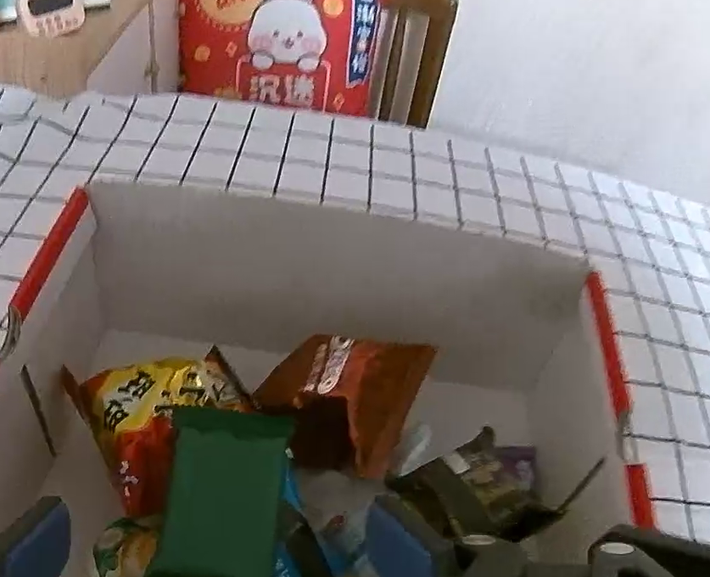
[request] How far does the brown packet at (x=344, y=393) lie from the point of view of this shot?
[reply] 28.2 cm.
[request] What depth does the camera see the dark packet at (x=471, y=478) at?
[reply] 24.8 cm.
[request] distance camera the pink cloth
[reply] Not found.
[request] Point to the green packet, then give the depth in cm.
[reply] (x=220, y=503), 23.0 cm
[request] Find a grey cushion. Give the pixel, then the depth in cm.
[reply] Not in view.
